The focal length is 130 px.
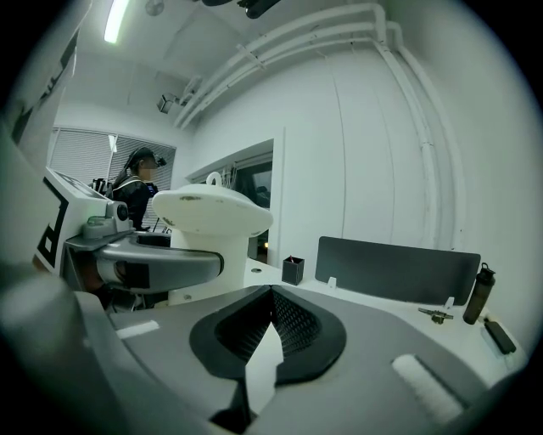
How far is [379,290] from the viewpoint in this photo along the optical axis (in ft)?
1.340

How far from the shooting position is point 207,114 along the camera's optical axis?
1.746 meters

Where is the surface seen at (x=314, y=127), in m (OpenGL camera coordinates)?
(0.305, 0.662, -0.798)

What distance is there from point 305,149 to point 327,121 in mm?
275

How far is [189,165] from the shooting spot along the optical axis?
1970mm

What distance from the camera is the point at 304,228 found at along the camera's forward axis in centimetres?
85.7

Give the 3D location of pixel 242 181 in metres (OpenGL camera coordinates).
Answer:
(-0.390, 0.478, -1.590)

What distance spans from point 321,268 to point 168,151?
8.907 ft

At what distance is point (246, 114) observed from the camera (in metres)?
1.186

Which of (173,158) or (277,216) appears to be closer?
(277,216)

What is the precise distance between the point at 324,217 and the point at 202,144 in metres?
2.076

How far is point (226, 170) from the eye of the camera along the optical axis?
1.538 metres

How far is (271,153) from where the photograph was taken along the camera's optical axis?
1.173 metres

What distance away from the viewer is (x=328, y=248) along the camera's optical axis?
0.554 m

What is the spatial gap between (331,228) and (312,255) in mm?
216

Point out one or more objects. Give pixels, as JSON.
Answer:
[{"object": "person", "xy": [140, 183]}]

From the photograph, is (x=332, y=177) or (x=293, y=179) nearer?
(x=332, y=177)

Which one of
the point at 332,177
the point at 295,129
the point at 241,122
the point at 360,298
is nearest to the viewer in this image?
the point at 360,298
